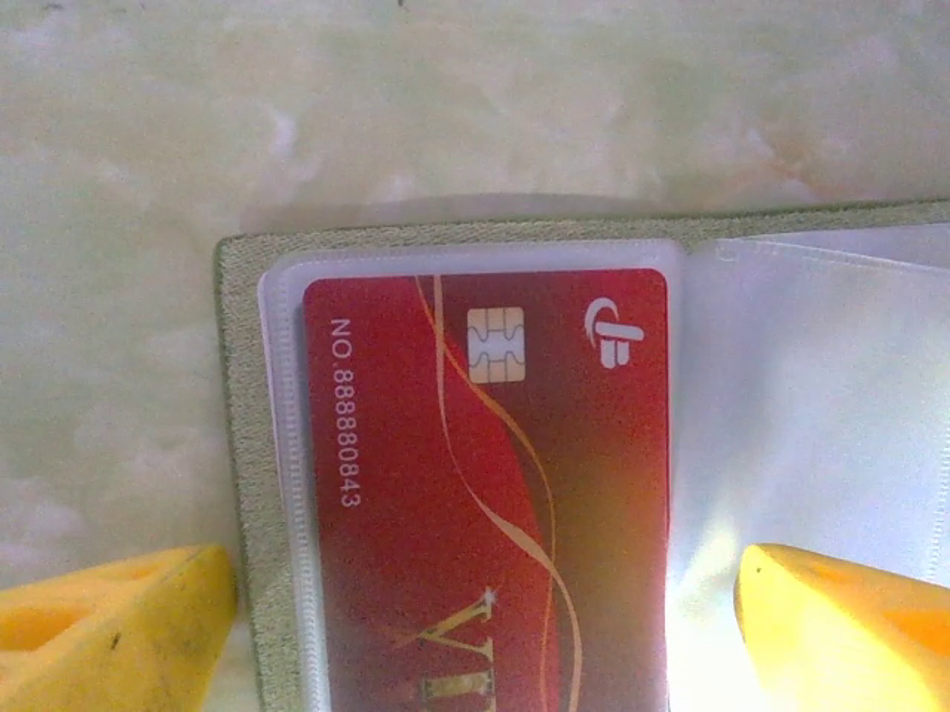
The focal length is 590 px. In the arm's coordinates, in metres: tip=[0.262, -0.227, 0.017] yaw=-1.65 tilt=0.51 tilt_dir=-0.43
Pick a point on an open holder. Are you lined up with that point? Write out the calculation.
Open holder: at (245, 445)
Where the gripper would land: (481, 537)
Error right in the image ≈ -0.037 m
Error up in the image ≈ 0.016 m
Image right, in the arm's axes = (cos(yaw), sin(yaw)) = (cos(-1.65), sin(-1.65)) = (-0.079, -0.997)
Image up, in the arm's axes = (-sin(yaw), cos(yaw)) = (0.997, -0.079)
Move = error right × image right + error up × image up = -0.037 × (-0.079, -0.997) + 0.016 × (0.997, -0.079) = (0.019, 0.036) m
Target = tip + move = (0.262, -0.227) + (0.019, 0.036) = (0.281, -0.191) m
Length of the move = √(0.019² + 0.036²) = 0.041 m
Lined up (within 0.02 m)? 0.041 ≥ 0.02, so no
